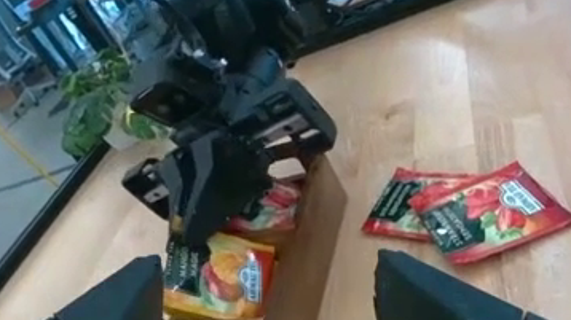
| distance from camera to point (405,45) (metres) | 0.604 |
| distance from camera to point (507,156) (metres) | 0.385 |
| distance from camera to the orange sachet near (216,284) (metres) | 0.330 |
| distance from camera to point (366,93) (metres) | 0.557 |
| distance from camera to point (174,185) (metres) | 0.351 |
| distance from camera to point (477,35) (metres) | 0.548 |
